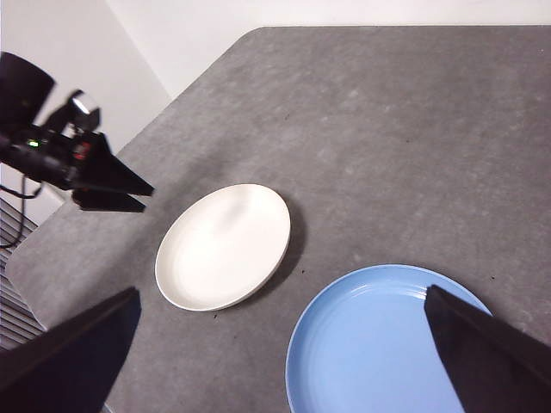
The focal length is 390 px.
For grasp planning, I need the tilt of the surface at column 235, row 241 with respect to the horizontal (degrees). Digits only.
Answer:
3
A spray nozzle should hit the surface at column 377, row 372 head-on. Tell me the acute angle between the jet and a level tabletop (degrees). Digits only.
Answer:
87
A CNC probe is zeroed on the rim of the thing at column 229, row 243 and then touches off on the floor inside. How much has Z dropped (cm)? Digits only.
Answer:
2
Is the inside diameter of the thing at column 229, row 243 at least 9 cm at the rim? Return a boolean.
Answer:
True
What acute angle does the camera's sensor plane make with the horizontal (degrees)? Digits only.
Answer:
45
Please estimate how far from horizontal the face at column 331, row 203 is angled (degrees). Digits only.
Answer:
0
